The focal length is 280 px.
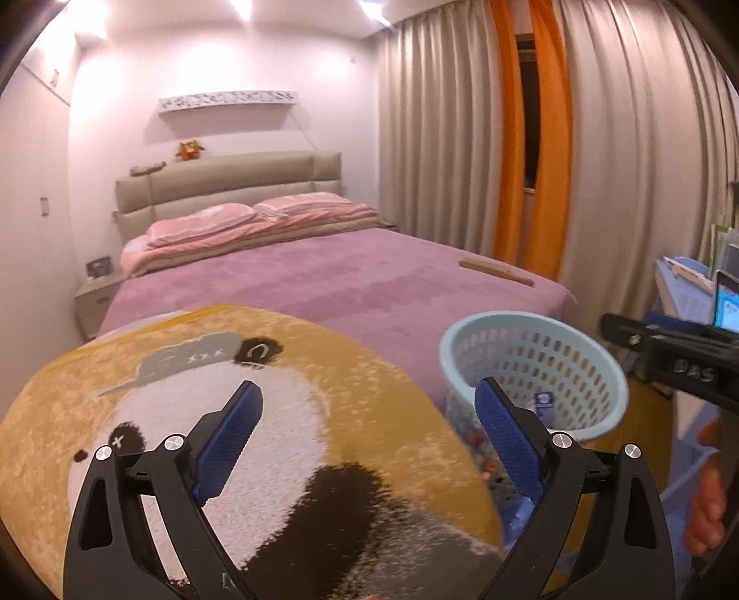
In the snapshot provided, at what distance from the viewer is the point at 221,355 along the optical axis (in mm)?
272

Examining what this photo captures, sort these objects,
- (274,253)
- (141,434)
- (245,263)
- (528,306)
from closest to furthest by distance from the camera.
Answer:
(141,434)
(528,306)
(245,263)
(274,253)

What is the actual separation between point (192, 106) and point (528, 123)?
2.34 meters

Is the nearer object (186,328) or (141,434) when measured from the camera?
(141,434)

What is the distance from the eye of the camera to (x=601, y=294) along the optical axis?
1.26 meters

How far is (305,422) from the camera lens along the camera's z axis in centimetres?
20.4

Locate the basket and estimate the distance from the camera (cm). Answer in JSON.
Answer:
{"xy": [536, 370], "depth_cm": 41.5}

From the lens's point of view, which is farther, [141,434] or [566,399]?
[566,399]

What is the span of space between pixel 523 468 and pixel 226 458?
0.09 m

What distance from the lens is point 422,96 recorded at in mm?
1796

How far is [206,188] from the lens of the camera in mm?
1648

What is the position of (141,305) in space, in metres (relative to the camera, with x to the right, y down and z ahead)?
(-0.847, 0.000, 0.803)

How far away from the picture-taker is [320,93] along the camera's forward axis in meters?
2.00

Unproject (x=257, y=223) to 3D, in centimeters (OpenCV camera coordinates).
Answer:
(-63.9, -47.0, 148.6)

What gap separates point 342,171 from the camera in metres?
2.43

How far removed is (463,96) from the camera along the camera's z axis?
1.55m

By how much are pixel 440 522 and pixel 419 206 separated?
2.32m

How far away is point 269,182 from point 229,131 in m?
0.58

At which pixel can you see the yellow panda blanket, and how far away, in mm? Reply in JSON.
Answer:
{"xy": [231, 379], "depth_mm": 243}
